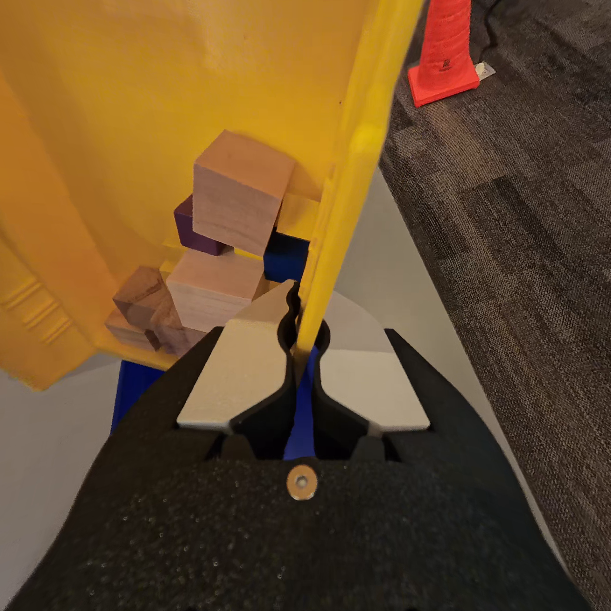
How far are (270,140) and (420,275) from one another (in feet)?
0.82

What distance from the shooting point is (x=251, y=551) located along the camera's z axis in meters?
0.04

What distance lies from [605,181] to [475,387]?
49.43 inches

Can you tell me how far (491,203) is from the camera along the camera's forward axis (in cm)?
103.7

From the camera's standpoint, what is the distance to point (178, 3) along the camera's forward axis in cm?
10.3

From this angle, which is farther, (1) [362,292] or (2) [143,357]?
(1) [362,292]

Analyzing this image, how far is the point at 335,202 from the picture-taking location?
6.3 cm

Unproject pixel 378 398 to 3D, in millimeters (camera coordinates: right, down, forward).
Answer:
(20, 25, 70)

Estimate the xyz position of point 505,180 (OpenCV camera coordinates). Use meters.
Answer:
(0.820, -0.514, 1.053)

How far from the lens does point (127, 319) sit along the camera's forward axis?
19.4 centimetres

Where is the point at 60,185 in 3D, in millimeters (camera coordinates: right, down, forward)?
(-165, -81, 173)

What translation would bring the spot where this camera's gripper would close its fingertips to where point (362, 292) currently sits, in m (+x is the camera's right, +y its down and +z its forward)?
(0.075, -0.007, 0.190)

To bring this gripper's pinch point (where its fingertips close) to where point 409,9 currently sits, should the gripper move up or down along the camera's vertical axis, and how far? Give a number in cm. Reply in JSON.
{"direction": "up", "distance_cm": 4.0}

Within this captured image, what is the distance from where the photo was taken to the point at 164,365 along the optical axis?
0.667 feet

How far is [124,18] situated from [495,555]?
208 millimetres

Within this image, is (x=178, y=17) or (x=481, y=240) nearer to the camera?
(x=178, y=17)

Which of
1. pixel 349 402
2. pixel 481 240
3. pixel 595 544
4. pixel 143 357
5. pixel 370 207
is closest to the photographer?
pixel 349 402

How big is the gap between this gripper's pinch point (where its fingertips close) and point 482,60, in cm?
196.0

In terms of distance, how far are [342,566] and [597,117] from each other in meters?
1.72

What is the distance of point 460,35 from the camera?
114.6 cm

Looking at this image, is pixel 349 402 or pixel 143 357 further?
pixel 143 357

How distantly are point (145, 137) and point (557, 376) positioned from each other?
1100 mm

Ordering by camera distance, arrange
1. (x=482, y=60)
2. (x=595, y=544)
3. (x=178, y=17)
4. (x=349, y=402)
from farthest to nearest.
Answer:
(x=482, y=60), (x=595, y=544), (x=178, y=17), (x=349, y=402)

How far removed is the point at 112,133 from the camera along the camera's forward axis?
14.5 centimetres

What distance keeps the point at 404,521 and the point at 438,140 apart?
1.58m

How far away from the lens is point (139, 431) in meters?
0.06

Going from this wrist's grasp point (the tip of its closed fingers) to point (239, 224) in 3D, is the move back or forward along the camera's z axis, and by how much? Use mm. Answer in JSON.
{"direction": "back", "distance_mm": 19}
